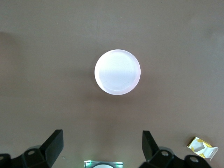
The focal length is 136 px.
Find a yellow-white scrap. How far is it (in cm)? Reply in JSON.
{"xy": [203, 147], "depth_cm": 64.0}
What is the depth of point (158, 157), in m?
0.101
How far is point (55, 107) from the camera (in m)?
0.591
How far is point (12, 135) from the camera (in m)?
0.620
